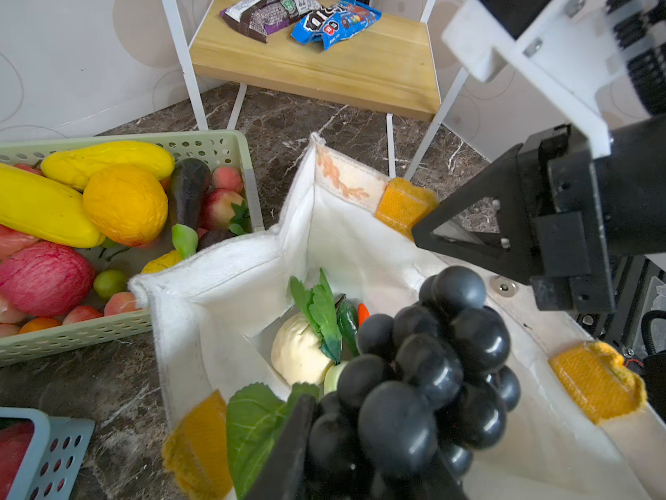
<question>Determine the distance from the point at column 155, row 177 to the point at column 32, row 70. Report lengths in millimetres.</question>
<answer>212 mm</answer>
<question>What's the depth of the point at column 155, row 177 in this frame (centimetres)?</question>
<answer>34.3 cm</answer>
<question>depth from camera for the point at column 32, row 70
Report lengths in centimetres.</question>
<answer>37.5 cm</answer>
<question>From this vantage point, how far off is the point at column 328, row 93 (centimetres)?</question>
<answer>31.5 cm</answer>
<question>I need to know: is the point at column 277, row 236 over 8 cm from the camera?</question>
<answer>yes</answer>
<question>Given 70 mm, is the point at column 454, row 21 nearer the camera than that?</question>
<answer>no</answer>
